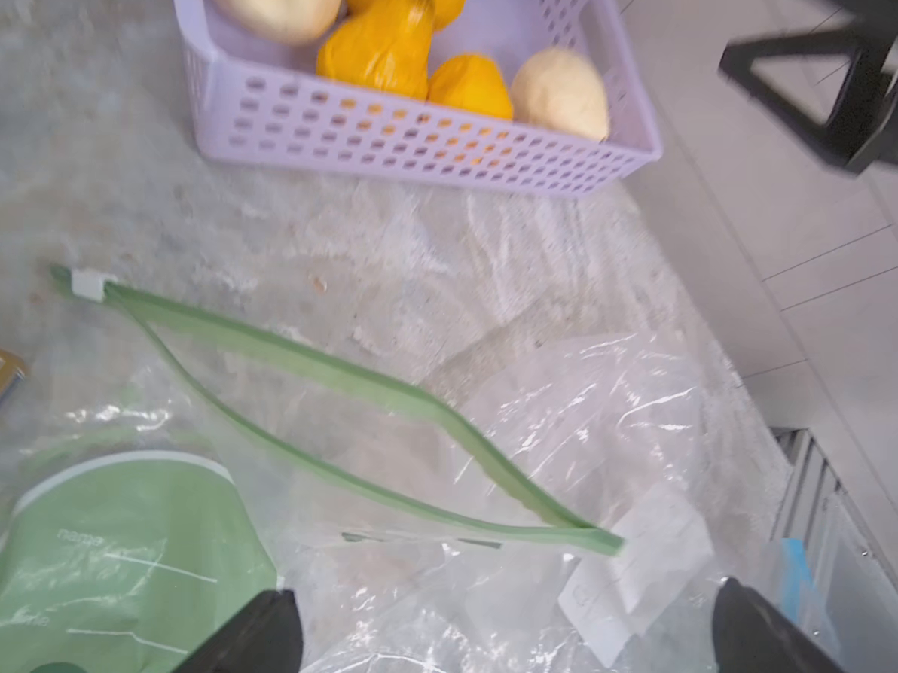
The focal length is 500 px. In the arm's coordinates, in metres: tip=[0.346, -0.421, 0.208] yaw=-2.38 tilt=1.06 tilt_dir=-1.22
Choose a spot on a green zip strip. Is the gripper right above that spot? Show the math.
Green zip strip: at (146, 308)
Where the gripper would land: (276, 591)
Gap right in the image ~ -0.080 m
Gap up in the image ~ 0.111 m
Image right, in the arm's axes = (cos(yaw), sin(yaw)) = (cos(-2.38), sin(-2.38)) = (-0.724, -0.690)
Image up, in the arm's axes = (-sin(yaw), cos(yaw)) = (0.690, -0.724)
Move = gap right * image right + gap up * image up = -0.080 * (-0.724, -0.690) + 0.111 * (0.690, -0.724) = (0.135, -0.025) m
Goal = tip + move = (0.346, -0.421) + (0.135, -0.025) = (0.481, -0.446) m
Distance to move = sqrt(0.135**2 + (-0.025)**2) = 0.137 m
Lined up (within 0.02 m)? 0.137 >= 0.02, so no
